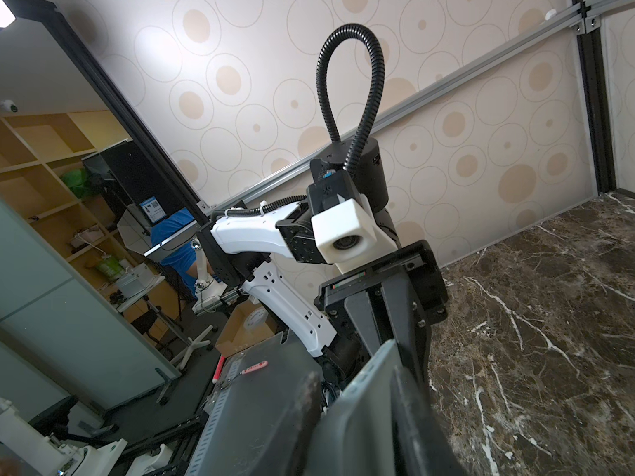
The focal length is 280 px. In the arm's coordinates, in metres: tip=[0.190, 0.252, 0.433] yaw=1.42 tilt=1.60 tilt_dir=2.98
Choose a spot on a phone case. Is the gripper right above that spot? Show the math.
Phone case: pixel (363, 409)
Where the gripper would land: below the image
Gap right in the image ≈ 0.009 m
Gap up in the image ≈ -0.019 m, ignoring height (the point only appears above the landing spot because of the viewpoint)
Image right, in the arm's axes = (cos(yaw), sin(yaw)) = (cos(1.42), sin(1.42)) = (0.150, 0.989)
Image up, in the arm's axes = (-sin(yaw), cos(yaw)) = (-0.989, 0.150)
Move = gap right × image right + gap up × image up = 0.009 × (0.150, 0.989) + (-0.019) × (-0.989, 0.150) = (0.020, 0.006) m
Target = tip + move = (0.190, 0.252) + (0.020, 0.006) = (0.210, 0.258) m
Distance to move = √(0.020² + 0.006²) = 0.021 m
Lined up (within 0.02 m)? 0.021 ≥ 0.02, so no
